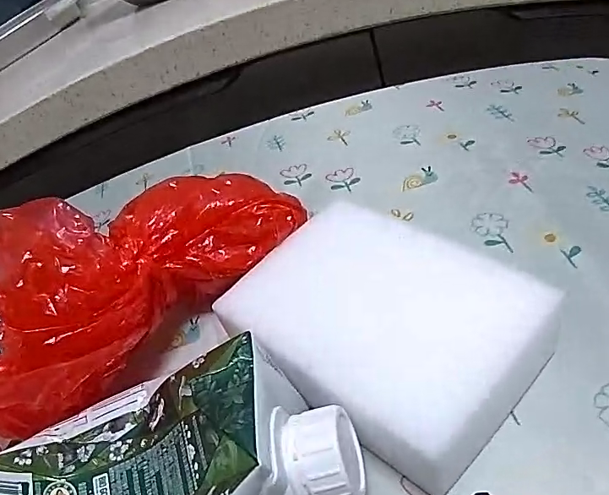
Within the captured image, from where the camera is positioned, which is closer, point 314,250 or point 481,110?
point 314,250

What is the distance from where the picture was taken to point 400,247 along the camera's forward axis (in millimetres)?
178

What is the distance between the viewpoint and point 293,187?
284 mm

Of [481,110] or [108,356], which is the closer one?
[108,356]

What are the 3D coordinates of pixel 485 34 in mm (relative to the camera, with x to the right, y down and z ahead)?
(145, -183, 391)

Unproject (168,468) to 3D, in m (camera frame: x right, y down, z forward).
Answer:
(-0.042, 0.065, 0.145)

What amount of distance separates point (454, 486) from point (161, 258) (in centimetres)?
13.6

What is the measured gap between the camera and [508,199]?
22.9cm

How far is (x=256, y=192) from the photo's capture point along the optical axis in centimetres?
21.9

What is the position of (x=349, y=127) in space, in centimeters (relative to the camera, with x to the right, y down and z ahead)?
(2.7, -7.4, 31.7)

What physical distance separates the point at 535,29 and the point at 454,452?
38.6 cm

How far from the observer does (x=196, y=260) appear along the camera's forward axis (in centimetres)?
20.4

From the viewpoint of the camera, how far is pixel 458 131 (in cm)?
28.4

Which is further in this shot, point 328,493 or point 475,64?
point 475,64

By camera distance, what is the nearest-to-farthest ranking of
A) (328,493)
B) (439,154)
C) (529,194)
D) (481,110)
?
1. (328,493)
2. (529,194)
3. (439,154)
4. (481,110)

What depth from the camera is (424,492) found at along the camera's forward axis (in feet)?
0.46

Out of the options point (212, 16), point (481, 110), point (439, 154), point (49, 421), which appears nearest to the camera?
point (49, 421)

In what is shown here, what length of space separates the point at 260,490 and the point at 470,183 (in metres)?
0.18

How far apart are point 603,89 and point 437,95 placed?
110mm

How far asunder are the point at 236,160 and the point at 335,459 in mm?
239

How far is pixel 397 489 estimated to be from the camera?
5.69 inches

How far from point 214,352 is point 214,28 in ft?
0.98

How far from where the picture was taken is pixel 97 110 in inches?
15.55
